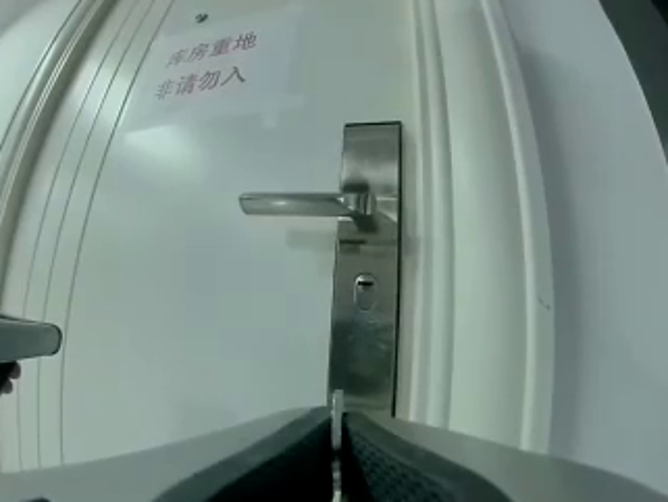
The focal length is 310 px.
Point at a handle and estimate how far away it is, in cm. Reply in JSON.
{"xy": [354, 203], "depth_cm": 28.7}
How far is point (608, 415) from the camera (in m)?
0.227
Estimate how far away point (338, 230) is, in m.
0.347
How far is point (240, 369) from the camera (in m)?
0.332
